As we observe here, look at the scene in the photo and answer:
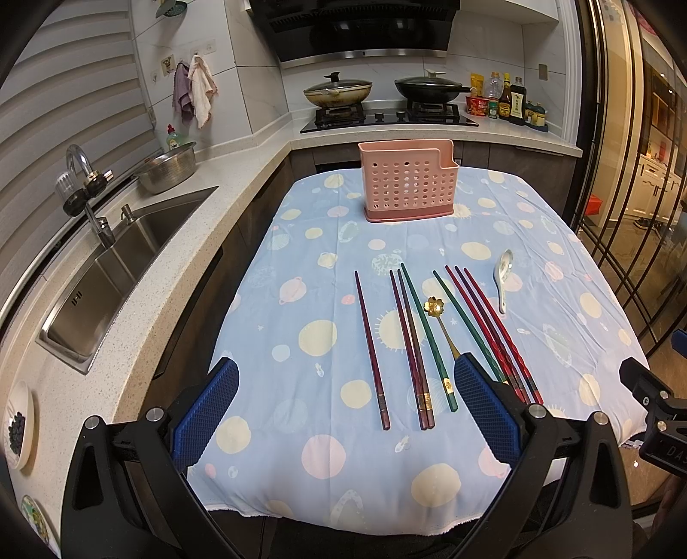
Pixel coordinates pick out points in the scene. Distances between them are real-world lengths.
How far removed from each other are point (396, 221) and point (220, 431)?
0.457 metres

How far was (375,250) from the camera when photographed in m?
0.443

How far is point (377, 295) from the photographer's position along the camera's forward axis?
0.372 metres

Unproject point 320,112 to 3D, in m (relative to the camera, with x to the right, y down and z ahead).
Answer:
(-0.105, -0.751, 1.024)

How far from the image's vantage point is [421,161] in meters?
0.418

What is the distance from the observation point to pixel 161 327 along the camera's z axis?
12.26 inches

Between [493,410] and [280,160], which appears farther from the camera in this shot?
[280,160]

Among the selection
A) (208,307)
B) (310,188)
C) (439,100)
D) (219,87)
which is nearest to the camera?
(208,307)

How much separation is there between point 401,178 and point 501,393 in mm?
430

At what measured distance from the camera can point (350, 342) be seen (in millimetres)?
323

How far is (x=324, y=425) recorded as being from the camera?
0.248 m

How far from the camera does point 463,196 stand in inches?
21.72

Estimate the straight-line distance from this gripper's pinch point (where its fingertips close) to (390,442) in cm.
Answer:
16.8

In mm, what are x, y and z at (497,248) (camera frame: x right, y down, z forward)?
(271, -54, 411)

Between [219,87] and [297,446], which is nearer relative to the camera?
[297,446]

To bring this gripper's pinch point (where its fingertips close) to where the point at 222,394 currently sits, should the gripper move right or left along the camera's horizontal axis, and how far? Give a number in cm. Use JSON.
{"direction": "left", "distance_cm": 4.8}

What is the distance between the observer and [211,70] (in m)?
0.671

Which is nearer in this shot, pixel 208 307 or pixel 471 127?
pixel 208 307

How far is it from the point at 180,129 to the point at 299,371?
110.0 centimetres

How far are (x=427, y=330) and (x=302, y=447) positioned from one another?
204 mm

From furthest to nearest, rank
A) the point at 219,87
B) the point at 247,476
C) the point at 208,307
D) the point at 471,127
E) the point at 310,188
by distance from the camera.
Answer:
the point at 471,127
the point at 219,87
the point at 310,188
the point at 208,307
the point at 247,476

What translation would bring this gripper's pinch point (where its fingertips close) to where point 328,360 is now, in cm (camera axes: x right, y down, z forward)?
(-1.9, 6.2, 17.6)

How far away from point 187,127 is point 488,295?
3.880 ft

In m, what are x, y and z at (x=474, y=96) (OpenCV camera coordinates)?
(0.726, -1.021, 1.082)

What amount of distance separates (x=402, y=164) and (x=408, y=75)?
1169 mm

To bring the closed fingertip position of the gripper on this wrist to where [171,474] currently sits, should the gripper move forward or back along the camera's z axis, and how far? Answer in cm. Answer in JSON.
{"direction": "back", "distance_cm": 9.0}

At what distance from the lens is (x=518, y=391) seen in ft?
0.772
